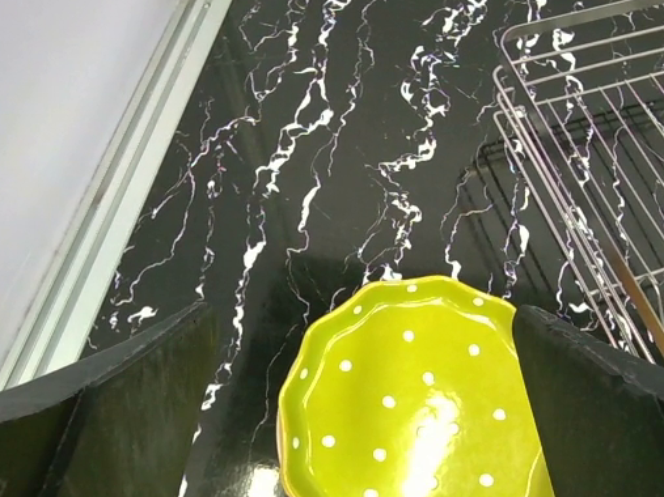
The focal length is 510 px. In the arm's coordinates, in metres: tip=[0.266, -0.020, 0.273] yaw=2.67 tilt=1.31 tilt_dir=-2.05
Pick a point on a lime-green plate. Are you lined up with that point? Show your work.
Lime-green plate: at (413, 462)
Going straight down, the gripper lands at: (362, 419)
Gap right in the image ≈ 0.034 m
Gap up in the image ≈ -0.027 m
Image right, in the arm's axes = (cos(yaw), sin(yaw)) = (cos(2.67), sin(2.67)) = (-0.891, 0.454)
Image up, in the arm's axes = (-sin(yaw), cos(yaw)) = (-0.454, -0.891)
Move = gap right × image right + gap up × image up = 0.034 × (-0.891, 0.454) + (-0.027) × (-0.454, -0.891) = (-0.018, 0.039) m
Goal = tip + move = (0.266, -0.020) + (-0.018, 0.039) = (0.248, 0.019) m
Distance to move = √((-0.018)² + 0.039²) = 0.043 m
Lined up (within 0.02 m)? 0.043 ≥ 0.02, so no
